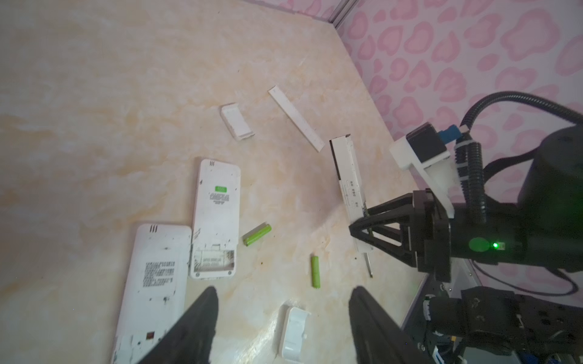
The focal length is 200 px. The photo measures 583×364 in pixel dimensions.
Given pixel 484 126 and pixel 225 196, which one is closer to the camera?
pixel 225 196

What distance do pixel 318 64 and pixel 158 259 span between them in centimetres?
53.3

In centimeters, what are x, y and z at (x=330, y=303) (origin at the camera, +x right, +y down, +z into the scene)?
(7.4, 18.0, 32.1)

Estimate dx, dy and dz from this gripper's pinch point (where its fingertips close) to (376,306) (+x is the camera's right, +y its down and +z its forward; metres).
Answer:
(0.036, -0.007, -0.017)

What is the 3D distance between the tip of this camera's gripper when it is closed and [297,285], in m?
0.226

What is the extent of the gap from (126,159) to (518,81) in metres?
0.787

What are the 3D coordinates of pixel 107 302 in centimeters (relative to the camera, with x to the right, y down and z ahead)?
(-16.6, 10.6, 19.1)

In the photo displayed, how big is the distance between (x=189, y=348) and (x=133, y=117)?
27.6 centimetres

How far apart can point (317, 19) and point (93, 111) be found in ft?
2.162

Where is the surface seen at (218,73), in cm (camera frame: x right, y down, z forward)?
(-11.1, -17.3, 34.9)

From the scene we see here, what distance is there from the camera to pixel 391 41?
0.617 meters

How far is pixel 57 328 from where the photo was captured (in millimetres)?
171

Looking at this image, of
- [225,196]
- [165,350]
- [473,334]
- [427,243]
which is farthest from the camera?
[473,334]

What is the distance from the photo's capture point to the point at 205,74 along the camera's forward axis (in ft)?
1.095

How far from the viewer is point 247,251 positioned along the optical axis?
0.277m

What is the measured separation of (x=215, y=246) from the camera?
0.799ft

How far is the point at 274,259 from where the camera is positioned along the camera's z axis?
295 mm

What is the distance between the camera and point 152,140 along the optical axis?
0.259 m

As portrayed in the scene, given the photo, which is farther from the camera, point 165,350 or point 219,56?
point 219,56

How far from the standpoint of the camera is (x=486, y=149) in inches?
21.34

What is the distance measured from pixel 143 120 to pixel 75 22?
5.49 inches

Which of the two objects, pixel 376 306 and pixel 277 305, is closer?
pixel 376 306

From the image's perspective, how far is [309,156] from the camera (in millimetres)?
403

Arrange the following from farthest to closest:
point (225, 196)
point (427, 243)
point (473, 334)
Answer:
point (473, 334)
point (225, 196)
point (427, 243)

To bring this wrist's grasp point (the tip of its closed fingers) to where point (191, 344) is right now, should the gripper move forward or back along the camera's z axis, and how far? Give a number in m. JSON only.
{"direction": "back", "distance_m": 0.026}

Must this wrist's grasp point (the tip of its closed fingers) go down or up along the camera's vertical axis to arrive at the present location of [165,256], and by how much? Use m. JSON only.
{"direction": "down", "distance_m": 0.022}

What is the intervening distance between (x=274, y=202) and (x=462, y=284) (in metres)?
0.602
